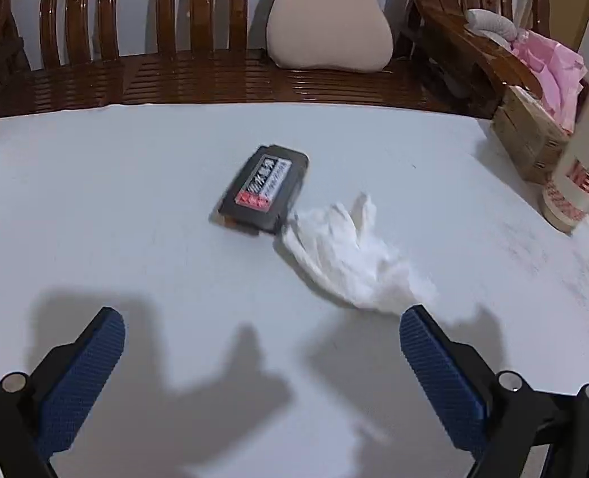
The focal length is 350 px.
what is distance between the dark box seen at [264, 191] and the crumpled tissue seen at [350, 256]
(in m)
0.092 m
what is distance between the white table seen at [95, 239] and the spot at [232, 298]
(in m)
0.133 m
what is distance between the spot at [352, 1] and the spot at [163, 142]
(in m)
0.915 m
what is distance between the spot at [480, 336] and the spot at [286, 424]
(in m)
0.169 m
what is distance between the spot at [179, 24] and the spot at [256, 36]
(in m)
0.288 m
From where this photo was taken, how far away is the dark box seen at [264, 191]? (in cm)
28.9 cm
